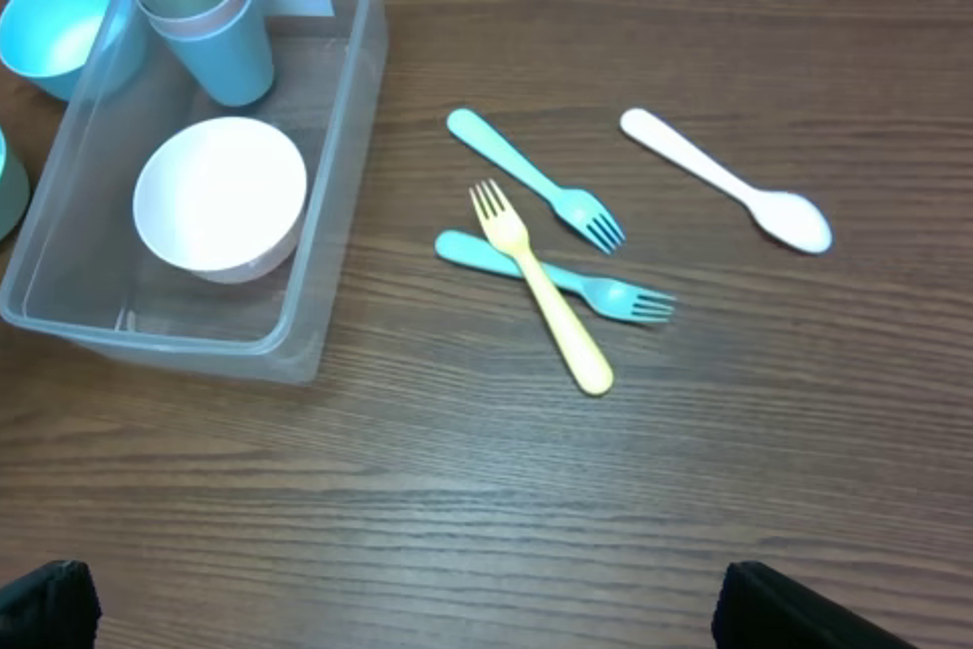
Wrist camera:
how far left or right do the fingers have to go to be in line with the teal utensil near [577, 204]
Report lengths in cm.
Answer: It's 11.9 cm right.
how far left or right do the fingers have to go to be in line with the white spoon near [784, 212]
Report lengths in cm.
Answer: It's 24.5 cm right.
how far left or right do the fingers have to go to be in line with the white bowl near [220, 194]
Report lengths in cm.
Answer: It's 12.8 cm left.
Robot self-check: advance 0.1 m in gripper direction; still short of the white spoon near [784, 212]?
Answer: yes
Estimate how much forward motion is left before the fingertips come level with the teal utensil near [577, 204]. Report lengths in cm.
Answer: It's 37.0 cm.
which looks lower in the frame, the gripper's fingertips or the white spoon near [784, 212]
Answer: The gripper's fingertips are lower in the frame.
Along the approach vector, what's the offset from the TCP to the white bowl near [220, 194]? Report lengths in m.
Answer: 0.401 m forward.
